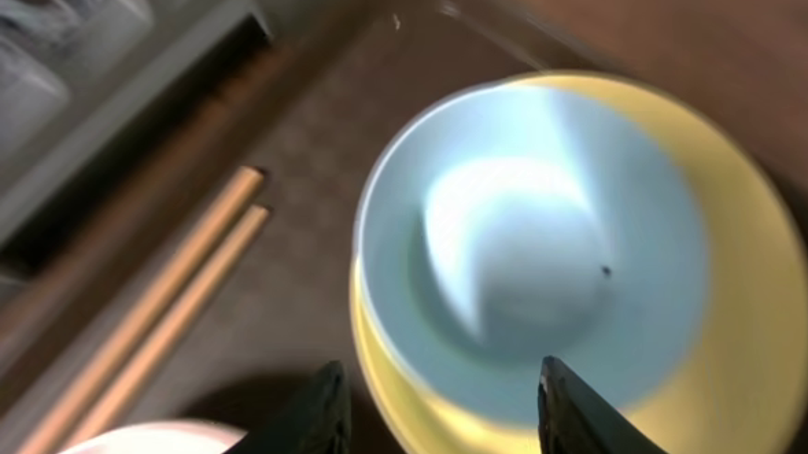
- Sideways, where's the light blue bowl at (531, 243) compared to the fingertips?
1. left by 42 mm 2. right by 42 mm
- 2.
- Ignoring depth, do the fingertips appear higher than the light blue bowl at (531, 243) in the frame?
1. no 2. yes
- 1.
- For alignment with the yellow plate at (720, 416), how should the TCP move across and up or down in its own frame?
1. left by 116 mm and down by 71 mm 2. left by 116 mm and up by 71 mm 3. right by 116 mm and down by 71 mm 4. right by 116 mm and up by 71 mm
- 3.
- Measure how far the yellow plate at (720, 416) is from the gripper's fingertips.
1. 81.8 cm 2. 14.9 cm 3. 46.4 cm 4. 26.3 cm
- 2.
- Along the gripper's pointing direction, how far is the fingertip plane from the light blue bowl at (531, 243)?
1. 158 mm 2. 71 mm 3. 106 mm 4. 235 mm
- 3.
